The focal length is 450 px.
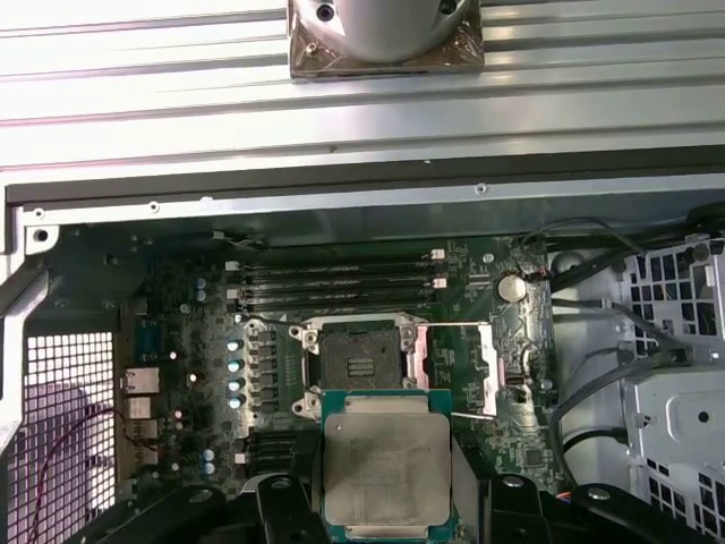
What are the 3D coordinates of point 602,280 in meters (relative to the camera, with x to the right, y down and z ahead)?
(0.189, 0.003, 0.348)

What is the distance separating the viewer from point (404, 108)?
1.205 feet

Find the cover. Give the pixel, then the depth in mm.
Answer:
(459, 367), 328 mm

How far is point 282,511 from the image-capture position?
0.099 meters

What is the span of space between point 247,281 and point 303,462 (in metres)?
0.216

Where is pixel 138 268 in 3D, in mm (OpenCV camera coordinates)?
(-140, -6, 284)

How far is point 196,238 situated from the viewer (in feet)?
0.970

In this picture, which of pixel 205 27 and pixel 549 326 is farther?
pixel 205 27

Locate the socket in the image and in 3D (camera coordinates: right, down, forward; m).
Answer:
(359, 360), at (0.000, 0.061, 0.327)

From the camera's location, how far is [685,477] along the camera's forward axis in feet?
0.937

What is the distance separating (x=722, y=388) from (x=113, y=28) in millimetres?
510

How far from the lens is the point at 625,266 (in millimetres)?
340

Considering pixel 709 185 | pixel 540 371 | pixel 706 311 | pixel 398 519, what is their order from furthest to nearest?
pixel 540 371
pixel 706 311
pixel 709 185
pixel 398 519

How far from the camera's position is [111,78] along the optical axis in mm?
376

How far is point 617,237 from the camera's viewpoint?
1.027ft

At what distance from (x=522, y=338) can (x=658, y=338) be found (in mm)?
86

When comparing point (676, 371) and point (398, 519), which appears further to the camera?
point (676, 371)

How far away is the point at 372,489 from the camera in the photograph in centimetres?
15.2

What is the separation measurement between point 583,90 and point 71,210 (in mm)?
371
